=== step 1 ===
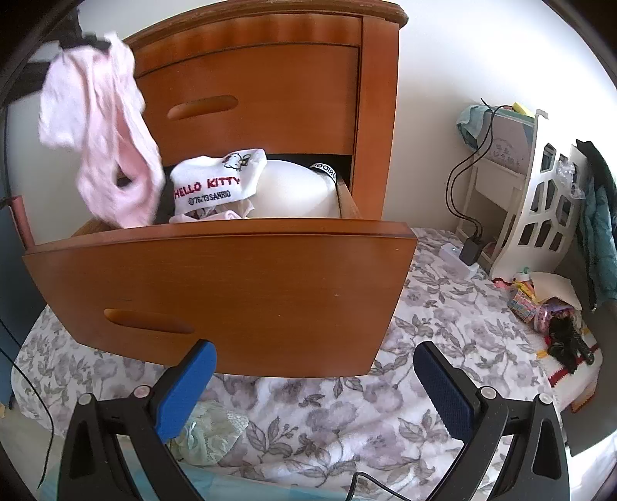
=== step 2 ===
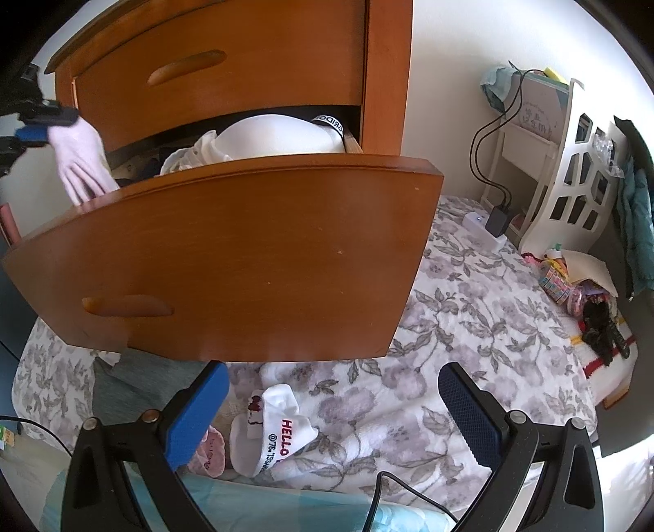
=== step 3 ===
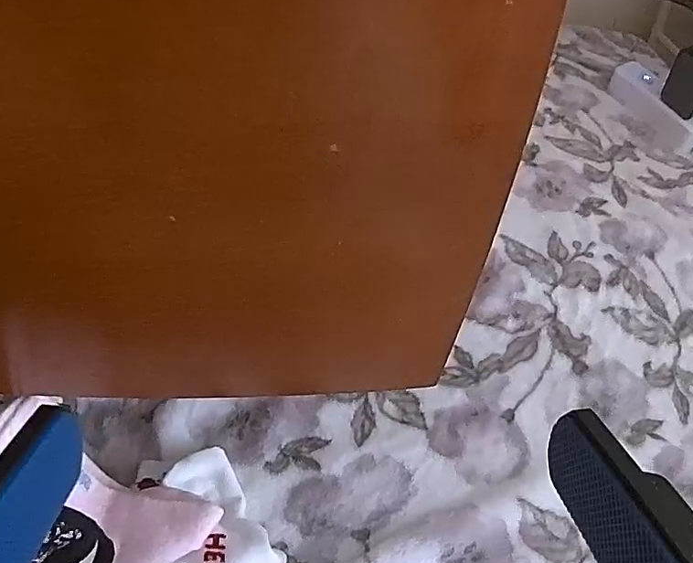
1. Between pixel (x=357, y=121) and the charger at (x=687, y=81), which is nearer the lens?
It looks like pixel (x=357, y=121) is nearer.
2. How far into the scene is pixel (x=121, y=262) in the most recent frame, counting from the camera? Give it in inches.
Around 4.9 in.
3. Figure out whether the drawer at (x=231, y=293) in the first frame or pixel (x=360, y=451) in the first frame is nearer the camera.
That would be the drawer at (x=231, y=293) in the first frame.
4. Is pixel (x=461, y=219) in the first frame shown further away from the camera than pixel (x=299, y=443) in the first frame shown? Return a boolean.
true
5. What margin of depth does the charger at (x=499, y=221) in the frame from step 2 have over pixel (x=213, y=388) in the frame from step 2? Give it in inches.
Looks like 13.8 in.
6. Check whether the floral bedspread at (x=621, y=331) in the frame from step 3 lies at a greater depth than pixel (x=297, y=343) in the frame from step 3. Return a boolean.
true
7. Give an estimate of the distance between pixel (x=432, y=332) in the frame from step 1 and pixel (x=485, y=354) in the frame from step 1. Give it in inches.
About 4.7 in, straight-line.
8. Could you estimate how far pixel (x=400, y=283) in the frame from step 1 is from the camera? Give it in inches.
Maybe 5.2 in.
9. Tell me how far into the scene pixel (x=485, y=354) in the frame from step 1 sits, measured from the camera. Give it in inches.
Close to 12.9 in.
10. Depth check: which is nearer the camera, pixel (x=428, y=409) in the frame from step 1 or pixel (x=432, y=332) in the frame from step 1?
Pixel (x=428, y=409) in the frame from step 1.
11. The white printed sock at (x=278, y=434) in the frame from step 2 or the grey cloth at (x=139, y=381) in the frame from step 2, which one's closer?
The grey cloth is closer to the camera.
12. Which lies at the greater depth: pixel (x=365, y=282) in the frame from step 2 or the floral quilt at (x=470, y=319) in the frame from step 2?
Looks like the floral quilt at (x=470, y=319) in the frame from step 2.
